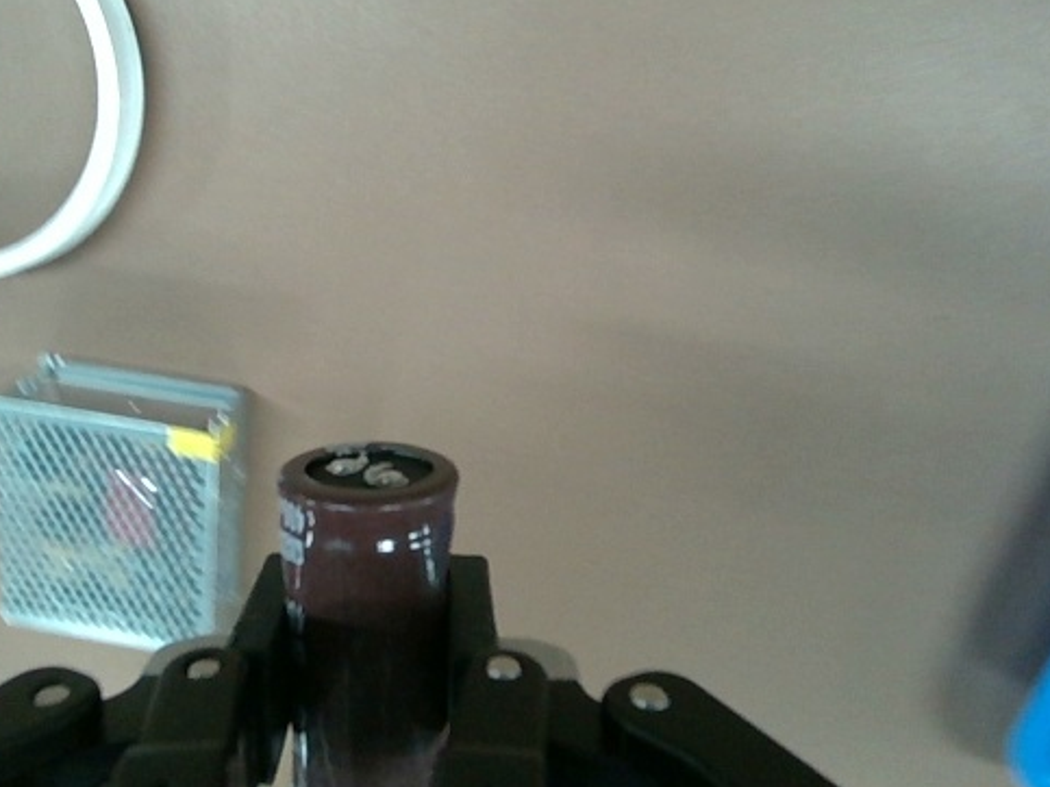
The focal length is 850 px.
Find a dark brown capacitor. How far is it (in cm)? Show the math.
Location: (368, 598)
Edges: (298, 633), (448, 633)
Size in the image = 448 - 298 = 150 px
Actual size ≈ 2.3 cm
Depth = focal length × actual size / size in the image = 850 × 2.3 / 150 = 13.0 cm
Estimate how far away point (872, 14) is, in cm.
29.5
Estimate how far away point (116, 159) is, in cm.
32.8
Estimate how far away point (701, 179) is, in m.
0.319
